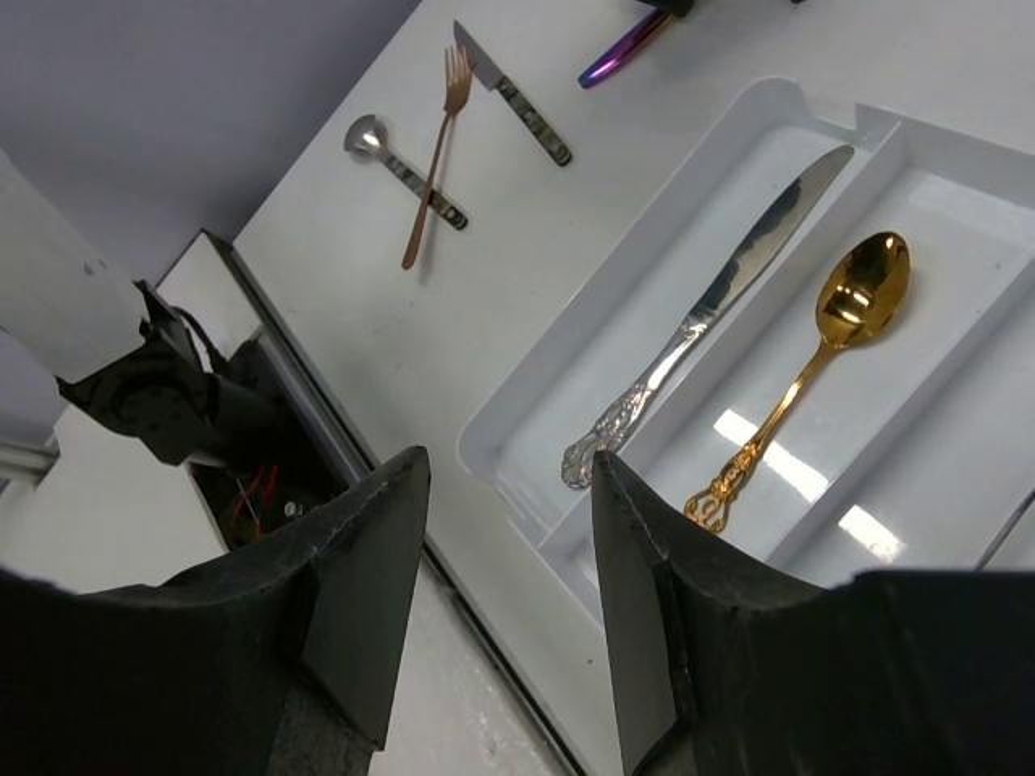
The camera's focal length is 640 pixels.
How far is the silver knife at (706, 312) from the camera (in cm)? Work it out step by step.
True size: about 23.0 cm
Edges: (565, 483), (845, 146)
Size in pixels = sqrt((845 - 565)^2 + (483 - 146)^2) = 438 px
Depth = focal length * true size / size in pixels = 640 * 23.0 / 438 = 33.6 cm
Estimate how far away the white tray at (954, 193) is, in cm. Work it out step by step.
True size: about 21.3 cm
Edges: (629, 233), (993, 534)
Size in pixels = sqrt((993 - 629)^2 + (534 - 233)^2) = 472 px
Depth = focal length * true size / size in pixels = 640 * 21.3 / 472 = 28.9 cm
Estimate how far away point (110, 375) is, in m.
0.358
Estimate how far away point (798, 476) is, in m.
0.285
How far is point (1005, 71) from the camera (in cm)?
30.2
